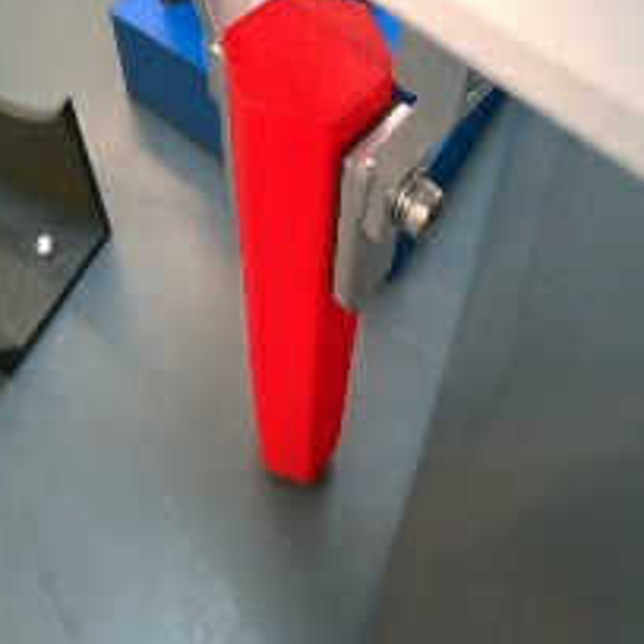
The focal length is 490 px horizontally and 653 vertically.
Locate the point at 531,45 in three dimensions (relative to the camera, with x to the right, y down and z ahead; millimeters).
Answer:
(28, -28, 69)

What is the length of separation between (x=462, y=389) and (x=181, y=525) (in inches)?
5.59

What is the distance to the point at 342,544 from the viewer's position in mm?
227

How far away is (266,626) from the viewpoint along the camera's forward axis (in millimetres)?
209

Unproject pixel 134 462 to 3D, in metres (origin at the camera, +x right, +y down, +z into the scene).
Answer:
(-0.093, 0.052, 0.236)

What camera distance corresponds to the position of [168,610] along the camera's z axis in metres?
0.209

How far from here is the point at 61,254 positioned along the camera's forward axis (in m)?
0.282

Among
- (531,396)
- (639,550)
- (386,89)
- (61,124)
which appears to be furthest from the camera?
(61,124)

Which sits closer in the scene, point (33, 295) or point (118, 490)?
point (118, 490)

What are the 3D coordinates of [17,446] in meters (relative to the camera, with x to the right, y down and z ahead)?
(-0.153, 0.047, 0.235)

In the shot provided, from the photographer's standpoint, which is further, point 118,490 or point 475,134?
point 475,134

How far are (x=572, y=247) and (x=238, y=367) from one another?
17.2 cm

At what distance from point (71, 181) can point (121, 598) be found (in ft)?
0.572

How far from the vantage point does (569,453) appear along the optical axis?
187mm

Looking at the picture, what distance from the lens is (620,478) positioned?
0.169 metres

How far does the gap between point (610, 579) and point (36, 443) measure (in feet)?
0.804

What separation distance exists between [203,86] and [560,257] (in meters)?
0.215

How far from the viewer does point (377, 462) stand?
24.5 cm

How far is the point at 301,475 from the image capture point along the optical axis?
8.49 inches

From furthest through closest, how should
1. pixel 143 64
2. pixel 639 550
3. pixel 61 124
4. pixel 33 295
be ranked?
1. pixel 143 64
2. pixel 33 295
3. pixel 61 124
4. pixel 639 550

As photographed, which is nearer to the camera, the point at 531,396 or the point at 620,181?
the point at 531,396

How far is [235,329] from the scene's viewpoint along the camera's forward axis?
273 mm

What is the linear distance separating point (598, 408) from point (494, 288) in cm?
9.1
